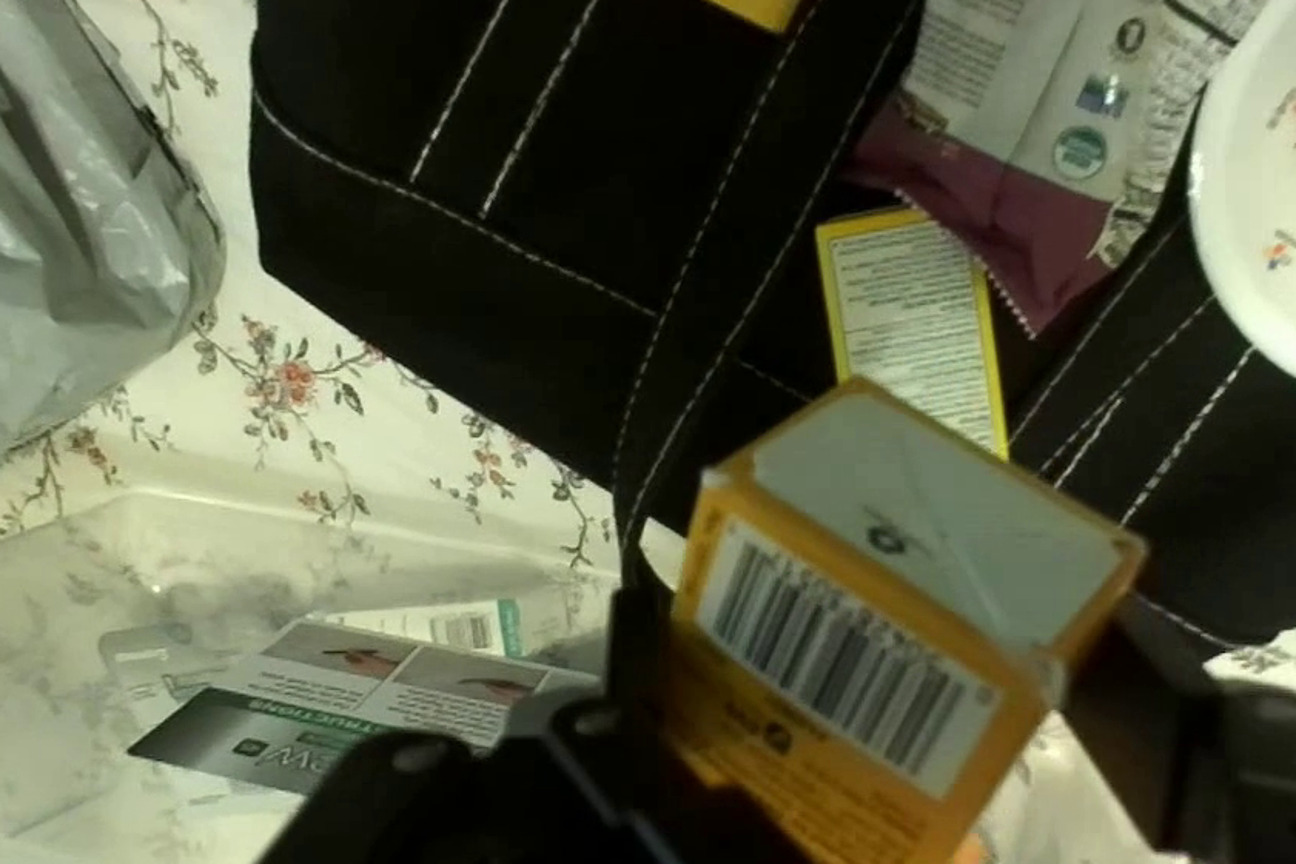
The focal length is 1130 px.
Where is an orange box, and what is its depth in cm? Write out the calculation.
Position in the image: (900, 587)
Edge pixels: (690, 528), (1029, 736)
Apparent size = sqrt((1029 - 690)^2 + (736 - 528)^2) = 398 px
Actual size ≈ 4.7 cm
Depth = focal length * actual size / apparent size = 1130 * 4.7 / 398 = 13.3 cm
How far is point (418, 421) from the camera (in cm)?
50.1
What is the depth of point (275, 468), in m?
0.533
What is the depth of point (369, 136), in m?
0.336
